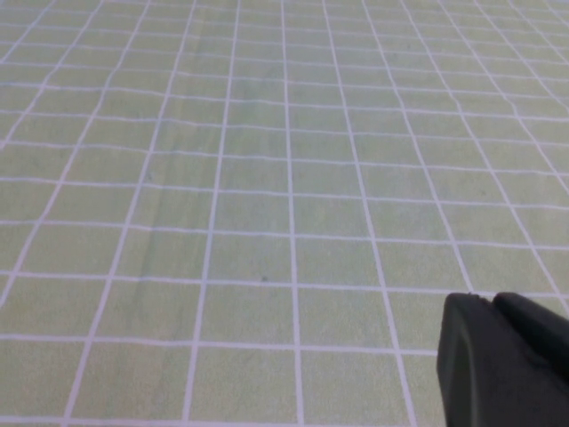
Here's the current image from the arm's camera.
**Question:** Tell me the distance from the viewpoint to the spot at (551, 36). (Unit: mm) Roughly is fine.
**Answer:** ~594 mm

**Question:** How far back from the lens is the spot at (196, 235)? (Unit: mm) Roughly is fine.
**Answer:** ~310 mm

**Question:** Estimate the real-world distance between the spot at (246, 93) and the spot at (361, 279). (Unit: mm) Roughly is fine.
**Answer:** ~217 mm

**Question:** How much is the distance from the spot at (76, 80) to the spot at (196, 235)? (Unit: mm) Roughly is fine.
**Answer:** ~212 mm

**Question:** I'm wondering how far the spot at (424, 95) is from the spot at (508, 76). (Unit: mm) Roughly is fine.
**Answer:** ~102 mm

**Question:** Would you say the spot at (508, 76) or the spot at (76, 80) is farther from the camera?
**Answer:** The spot at (508, 76)

